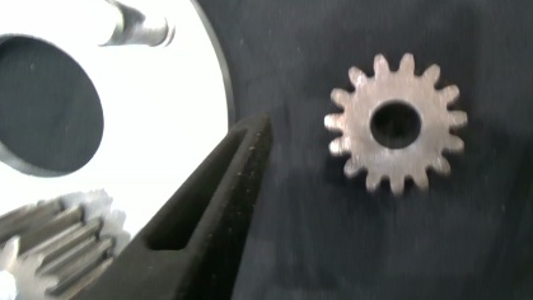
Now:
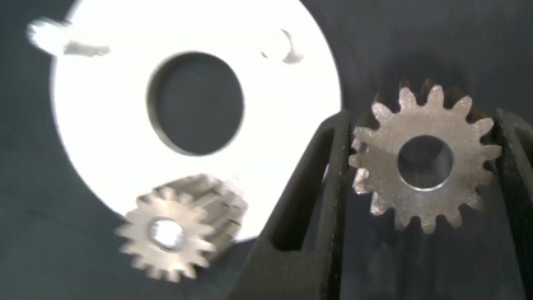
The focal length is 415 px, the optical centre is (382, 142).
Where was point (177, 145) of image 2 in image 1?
[25, 161]
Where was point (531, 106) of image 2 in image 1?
[486, 82]
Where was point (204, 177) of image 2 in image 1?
[61, 201]
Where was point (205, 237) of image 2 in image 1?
[52, 291]
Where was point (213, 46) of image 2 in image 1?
[41, 26]
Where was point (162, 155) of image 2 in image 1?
[5, 176]
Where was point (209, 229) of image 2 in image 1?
[54, 281]
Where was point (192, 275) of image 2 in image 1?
out of view
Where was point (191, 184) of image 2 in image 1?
[37, 215]
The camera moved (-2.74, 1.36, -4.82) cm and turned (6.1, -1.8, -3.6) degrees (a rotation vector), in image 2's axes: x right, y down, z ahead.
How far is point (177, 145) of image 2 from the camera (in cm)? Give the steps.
Match in image 1: (25, 161)
Lens distortion: small
With the camera's turn undone = (25, 161) rotated by (-6.1, 1.8, 3.6) degrees = (43, 183)
Shift in x = 43 - 177 = -134 px
Pixels from centre = 43 - 382 = -339 px
Depth = (focal length * move right - pixels from centre * move ahead) / shift = (415 * (-2.74) - (-339) * (-4.82)) / (-134) = (-1137.1 - 1633.98) / (-134) = -2771.08 / (-134) = 20.7 cm
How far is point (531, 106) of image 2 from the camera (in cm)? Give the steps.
Match in image 1: (486, 82)
Lens distortion: small
With the camera's turn undone = (486, 82) rotated by (-6.1, 1.8, 3.6) degrees = (501, 133)
Shift in x = 501 - 531 = -30 px
Pixels from centre = 501 - 382 = 119 px
Depth = (focal length * move right - pixels from centre * move ahead) / shift = (415 * (-2.74) - 119 * (-4.82)) / (-30) = (-1137.1 - (-573.58)) / (-30) = -563.52 / (-30) = 18.8 cm
